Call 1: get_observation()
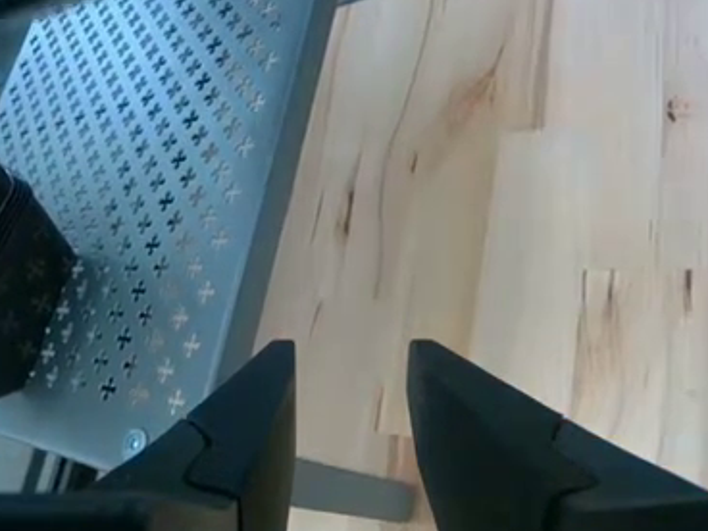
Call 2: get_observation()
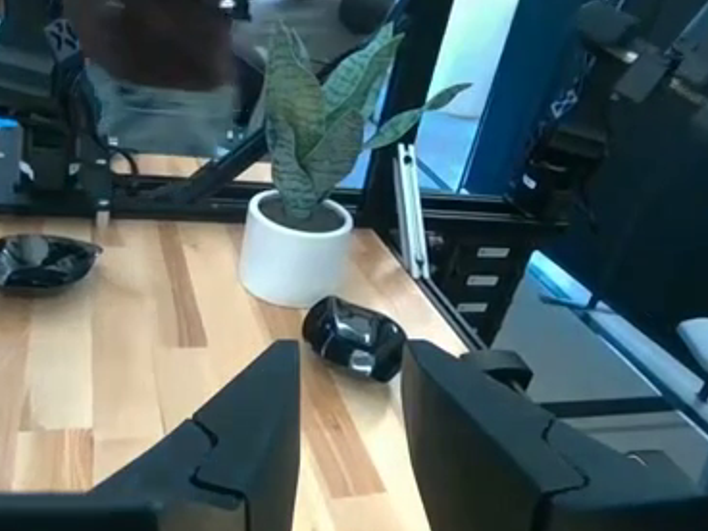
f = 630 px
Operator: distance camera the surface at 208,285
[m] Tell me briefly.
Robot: The surface at 208,285 sits 0.56 m from the camera.
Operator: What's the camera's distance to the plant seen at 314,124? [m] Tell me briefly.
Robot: Looking through the camera, the plant seen at 314,124 is about 0.49 m away.
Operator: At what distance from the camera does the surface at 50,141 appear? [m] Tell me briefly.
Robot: The estimated depth of the surface at 50,141 from the camera is 0.56 m.
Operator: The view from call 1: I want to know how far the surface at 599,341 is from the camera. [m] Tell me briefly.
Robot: The surface at 599,341 appears at a camera distance of 0.25 m.
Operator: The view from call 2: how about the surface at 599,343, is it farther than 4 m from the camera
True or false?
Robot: false
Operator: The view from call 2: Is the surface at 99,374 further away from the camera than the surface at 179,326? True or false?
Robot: false
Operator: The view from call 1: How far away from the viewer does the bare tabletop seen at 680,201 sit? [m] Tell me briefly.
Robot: The bare tabletop seen at 680,201 appears at a camera distance of 0.26 m.
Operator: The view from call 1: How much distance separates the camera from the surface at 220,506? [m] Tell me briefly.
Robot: Along the camera's viewing axis, the surface at 220,506 is 0.05 m out.
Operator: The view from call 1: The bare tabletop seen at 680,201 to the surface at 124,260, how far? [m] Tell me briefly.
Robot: The distance from the bare tabletop seen at 680,201 to the surface at 124,260 is 0.21 m.
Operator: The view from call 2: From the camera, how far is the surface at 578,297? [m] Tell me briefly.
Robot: Relative to the camera, the surface at 578,297 sits at a depth of 2.54 m.
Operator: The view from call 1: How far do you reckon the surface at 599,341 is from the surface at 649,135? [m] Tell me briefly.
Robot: The estimated distance from the surface at 649,135 to the surface at 599,341 is 0.09 m.
